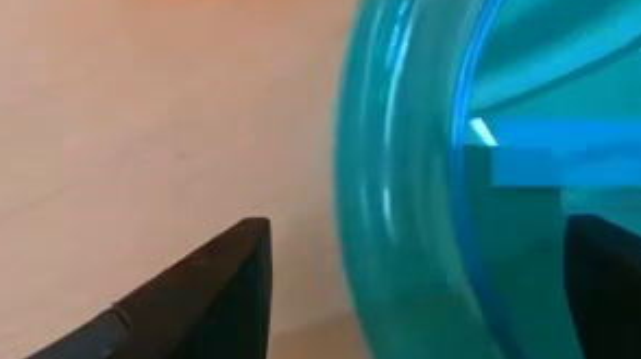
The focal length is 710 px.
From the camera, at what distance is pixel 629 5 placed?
114 millimetres

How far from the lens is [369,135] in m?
0.12

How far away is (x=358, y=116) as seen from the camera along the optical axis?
121 millimetres

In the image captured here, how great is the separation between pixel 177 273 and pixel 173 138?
4.7 centimetres

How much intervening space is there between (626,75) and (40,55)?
104 mm

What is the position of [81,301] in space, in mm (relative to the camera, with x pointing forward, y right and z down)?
(128, -42, 21)

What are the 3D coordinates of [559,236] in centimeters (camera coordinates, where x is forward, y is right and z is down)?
(11.4, 3.9, 0.9)

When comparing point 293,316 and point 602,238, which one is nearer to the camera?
point 602,238

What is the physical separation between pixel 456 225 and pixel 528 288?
0.01m

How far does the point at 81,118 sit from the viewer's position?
0.424 feet

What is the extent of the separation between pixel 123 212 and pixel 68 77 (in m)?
0.03

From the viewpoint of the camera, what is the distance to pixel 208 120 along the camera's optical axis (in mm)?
125

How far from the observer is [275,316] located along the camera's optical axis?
0.12 m

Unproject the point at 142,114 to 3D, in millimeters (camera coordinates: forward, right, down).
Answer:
(127, -32, -12)

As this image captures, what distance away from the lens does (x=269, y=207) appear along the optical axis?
12.3 cm

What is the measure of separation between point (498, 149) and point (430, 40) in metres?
0.02

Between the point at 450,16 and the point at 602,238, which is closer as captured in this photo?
the point at 602,238

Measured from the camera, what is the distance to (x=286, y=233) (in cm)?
12.2

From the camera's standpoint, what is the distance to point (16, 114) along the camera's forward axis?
131 millimetres

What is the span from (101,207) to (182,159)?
0.056 feet

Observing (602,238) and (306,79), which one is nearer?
(602,238)
